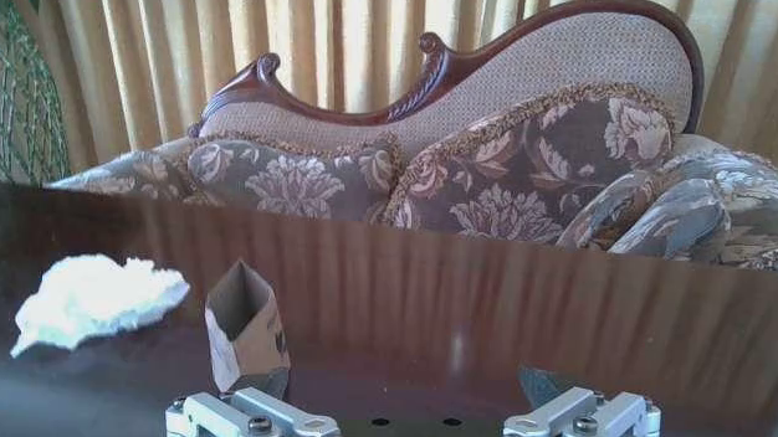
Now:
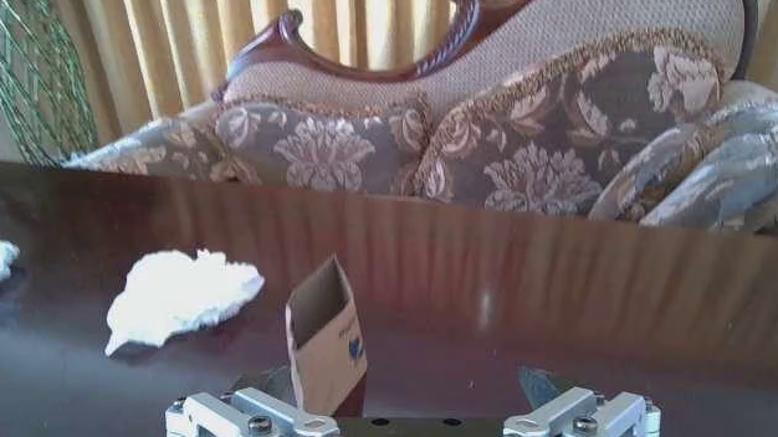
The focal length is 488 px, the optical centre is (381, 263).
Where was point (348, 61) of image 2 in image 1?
[325, 105]
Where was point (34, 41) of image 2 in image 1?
[12, 73]
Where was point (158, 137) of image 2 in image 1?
[129, 168]
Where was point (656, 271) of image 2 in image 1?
[585, 289]
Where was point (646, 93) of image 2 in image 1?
[603, 141]
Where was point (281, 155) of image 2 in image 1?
[252, 191]
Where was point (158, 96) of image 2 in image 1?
[138, 133]
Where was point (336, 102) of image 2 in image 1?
[309, 142]
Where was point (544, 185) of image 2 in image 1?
[509, 226]
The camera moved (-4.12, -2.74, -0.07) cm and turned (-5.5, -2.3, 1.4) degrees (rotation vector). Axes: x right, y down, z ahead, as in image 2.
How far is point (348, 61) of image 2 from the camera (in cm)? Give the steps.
Same point in image 1: (325, 105)
Lens distortion: small
Without the rotation = (325, 105) rotated by (5.5, 2.3, -1.4) degrees = (339, 53)
Disparity in x = 339 - 348 = -9 px, too small to triangulate
Estimated depth ≈ 214.0 cm
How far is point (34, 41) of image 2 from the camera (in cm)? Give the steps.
Same point in image 1: (12, 73)
Lens distortion: small
Without the rotation = (12, 73) rotated by (5.5, 2.3, -1.4) degrees = (22, 33)
Disparity in x = 22 - 34 = -12 px
Pixels from centre = 22 - 381 = -359 px
Depth = (focal length * move right - pixels from centre * move ahead) / disparity = (488 * (-4.12) - (-359) * (-0.07)) / (-12) = (-2010.56 - 25.13) / (-12) = -2035.69 / (-12) = 169.6 cm
